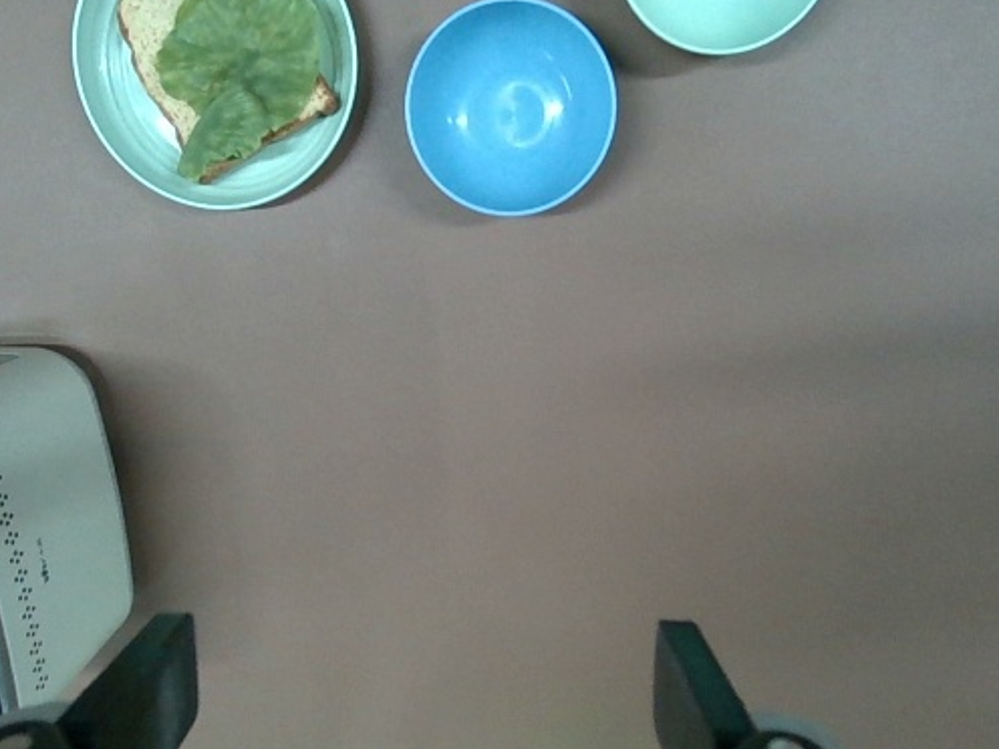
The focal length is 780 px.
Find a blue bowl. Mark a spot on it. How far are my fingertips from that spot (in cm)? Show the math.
Where the fingertips would meet: at (426, 662), depth ≈ 16.4 cm
Blue bowl: at (512, 87), depth ≈ 53.9 cm
Ahead = object depth - fingertip depth = 53.9 - 16.4 = 37.5 cm
Right of the fingertips ≈ 3.6 cm
Down from the fingertips ≈ -25.6 cm
Distance = √(ahead² + right² + down²) = √(37.5² + 3.6² + (-25.6)²) = 45.5 cm
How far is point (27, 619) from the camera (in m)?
0.50
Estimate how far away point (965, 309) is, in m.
0.56
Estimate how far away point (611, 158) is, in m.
0.55
